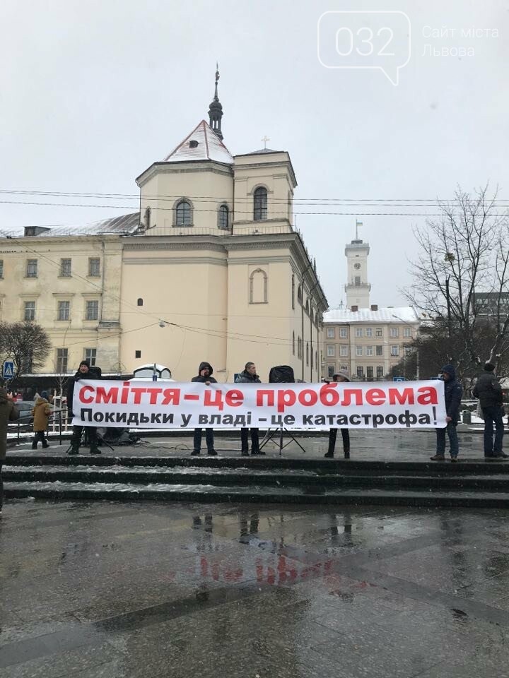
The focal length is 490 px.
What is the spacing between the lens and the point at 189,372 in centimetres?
4250

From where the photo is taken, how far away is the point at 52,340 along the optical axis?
147 ft

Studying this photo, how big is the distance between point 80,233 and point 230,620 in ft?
167

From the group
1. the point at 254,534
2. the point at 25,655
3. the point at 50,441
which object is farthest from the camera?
the point at 50,441

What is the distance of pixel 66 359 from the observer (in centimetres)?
4438

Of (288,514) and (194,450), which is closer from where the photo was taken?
(288,514)

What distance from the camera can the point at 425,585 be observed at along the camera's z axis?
4.33 m

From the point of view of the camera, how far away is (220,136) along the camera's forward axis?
63688mm

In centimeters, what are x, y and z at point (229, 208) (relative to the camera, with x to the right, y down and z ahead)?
(-226, -1175, 4456)

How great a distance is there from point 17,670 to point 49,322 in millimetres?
46165

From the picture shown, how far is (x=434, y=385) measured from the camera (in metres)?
9.77

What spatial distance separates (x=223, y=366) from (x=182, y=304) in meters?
6.61

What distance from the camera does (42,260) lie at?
46875mm

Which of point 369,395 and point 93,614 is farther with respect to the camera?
point 369,395

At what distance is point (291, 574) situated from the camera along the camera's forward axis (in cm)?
458

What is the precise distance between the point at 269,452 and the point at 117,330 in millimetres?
35497

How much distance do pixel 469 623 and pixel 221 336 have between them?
131 ft

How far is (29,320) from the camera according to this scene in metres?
45.8

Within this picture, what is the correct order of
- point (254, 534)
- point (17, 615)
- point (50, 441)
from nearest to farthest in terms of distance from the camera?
point (17, 615) < point (254, 534) < point (50, 441)

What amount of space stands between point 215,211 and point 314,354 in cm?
2587

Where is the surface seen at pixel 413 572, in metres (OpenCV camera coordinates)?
(1.50, 2.20, 4.65)

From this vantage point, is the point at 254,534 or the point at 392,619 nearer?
the point at 392,619

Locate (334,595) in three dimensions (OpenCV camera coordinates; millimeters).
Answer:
(665, 2130, 4102)
